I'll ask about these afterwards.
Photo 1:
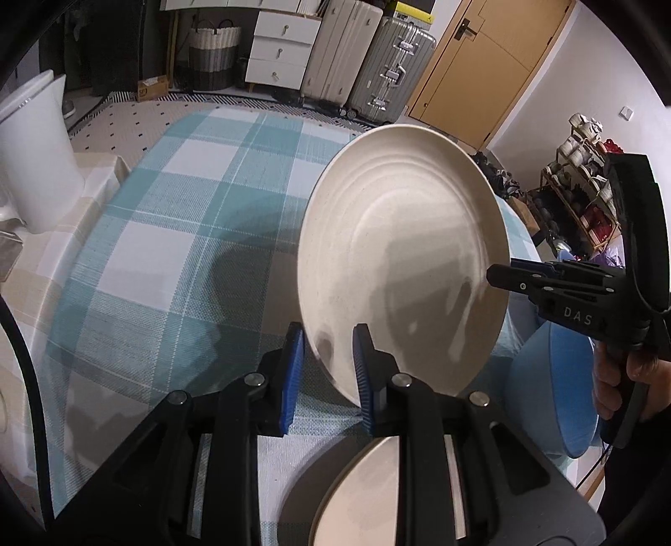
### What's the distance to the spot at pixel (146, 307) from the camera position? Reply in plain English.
The distance from the camera to the spot at pixel (146, 307) is 17.5 centimetres.

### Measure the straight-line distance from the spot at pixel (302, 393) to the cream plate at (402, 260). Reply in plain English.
The straight-line distance between the spot at pixel (302, 393) and the cream plate at (402, 260) is 13.0 centimetres.

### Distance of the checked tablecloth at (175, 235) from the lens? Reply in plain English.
The depth of the checked tablecloth at (175, 235) is 22.1 centimetres.

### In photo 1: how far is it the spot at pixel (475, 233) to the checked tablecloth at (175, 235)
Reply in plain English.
The segment joining the spot at pixel (475, 233) and the checked tablecloth at (175, 235) has a length of 29.0 centimetres.

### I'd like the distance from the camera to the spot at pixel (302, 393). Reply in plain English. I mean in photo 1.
Judging by eye, the spot at pixel (302, 393) is 18.6 centimetres from the camera.

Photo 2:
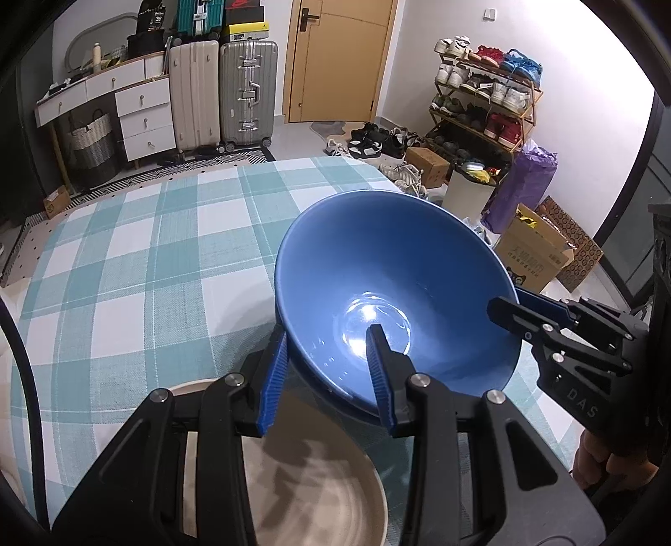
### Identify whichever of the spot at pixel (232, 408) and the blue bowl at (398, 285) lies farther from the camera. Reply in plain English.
Between the blue bowl at (398, 285) and the spot at pixel (232, 408), the one that lies farther from the camera is the blue bowl at (398, 285).

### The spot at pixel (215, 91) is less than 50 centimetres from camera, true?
No

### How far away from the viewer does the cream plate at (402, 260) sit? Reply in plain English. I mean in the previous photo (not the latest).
In camera coordinates, the cream plate at (402, 260) has a depth of 18.3 centimetres.

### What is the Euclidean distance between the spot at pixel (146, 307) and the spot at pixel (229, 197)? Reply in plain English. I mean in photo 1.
The vector from the spot at pixel (146, 307) to the spot at pixel (229, 197) has a length of 15.0 centimetres.

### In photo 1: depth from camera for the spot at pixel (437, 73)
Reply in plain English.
Seen from the camera, the spot at pixel (437, 73) lies at a depth of 174.5 centimetres.

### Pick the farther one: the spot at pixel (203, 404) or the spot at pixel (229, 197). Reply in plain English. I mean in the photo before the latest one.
Of the spot at pixel (203, 404) and the spot at pixel (229, 197), the one sitting further away is the spot at pixel (229, 197).

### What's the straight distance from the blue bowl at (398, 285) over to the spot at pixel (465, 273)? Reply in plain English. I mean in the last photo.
Taking depth into account, the blue bowl at (398, 285) and the spot at pixel (465, 273) are 6.7 centimetres apart.

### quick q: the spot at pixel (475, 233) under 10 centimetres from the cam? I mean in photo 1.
No

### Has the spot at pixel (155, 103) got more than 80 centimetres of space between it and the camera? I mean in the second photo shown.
Yes

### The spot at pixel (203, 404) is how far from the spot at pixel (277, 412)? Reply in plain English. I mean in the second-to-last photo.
Straight-line distance, the spot at pixel (277, 412) to the spot at pixel (203, 404): 2.5 centimetres.

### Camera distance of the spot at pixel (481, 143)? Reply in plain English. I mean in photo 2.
Measured from the camera, the spot at pixel (481, 143) is 153.2 centimetres away.

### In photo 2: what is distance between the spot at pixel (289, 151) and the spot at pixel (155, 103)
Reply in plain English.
The distance of the spot at pixel (289, 151) from the spot at pixel (155, 103) is about 109.6 centimetres.

